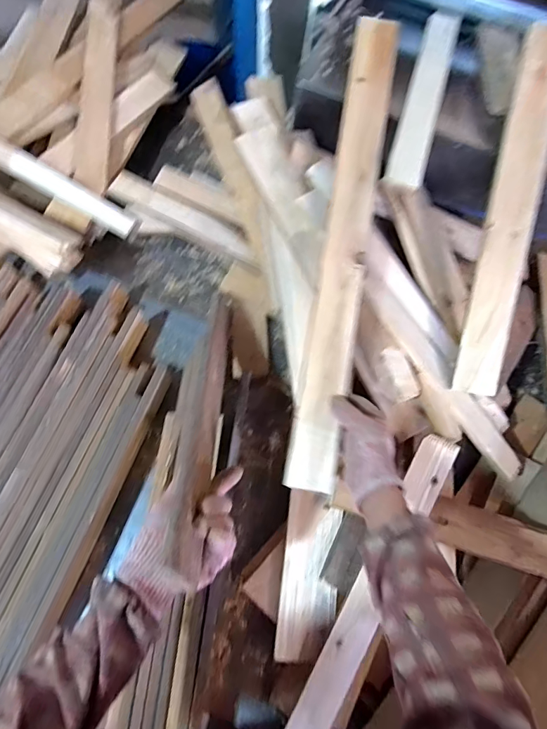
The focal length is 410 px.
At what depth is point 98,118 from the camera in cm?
78.1

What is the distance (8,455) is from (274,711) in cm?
51.6

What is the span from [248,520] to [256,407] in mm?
182

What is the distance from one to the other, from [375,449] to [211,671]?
400mm

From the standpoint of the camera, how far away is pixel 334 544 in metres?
0.599

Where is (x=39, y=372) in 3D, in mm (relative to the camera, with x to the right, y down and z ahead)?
(-371, 13, 659)

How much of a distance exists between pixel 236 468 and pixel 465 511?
0.329 m

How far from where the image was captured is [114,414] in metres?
0.642

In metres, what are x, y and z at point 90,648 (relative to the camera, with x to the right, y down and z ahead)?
(-0.162, 0.252, 0.367)

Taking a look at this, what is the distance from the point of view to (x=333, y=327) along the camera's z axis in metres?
0.570

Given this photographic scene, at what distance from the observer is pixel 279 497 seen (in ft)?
2.163

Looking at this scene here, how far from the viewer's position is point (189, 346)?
2.463 feet

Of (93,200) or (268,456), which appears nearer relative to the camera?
(268,456)

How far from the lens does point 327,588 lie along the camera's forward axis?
589 millimetres

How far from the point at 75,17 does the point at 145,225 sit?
550 millimetres

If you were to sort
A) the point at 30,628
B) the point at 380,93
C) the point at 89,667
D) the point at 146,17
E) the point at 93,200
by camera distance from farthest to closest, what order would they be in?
the point at 146,17 → the point at 93,200 → the point at 380,93 → the point at 30,628 → the point at 89,667

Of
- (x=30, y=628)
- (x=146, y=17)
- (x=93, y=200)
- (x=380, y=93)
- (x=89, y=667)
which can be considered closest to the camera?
(x=89, y=667)

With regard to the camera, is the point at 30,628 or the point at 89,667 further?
the point at 30,628

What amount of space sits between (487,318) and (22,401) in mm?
709

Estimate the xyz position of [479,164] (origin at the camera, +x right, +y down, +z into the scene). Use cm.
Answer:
(33.0, -32.0, 66.3)

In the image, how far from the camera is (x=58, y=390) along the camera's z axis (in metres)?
0.650

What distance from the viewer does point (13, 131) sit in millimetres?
745

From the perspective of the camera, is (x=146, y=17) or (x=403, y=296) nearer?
(x=403, y=296)
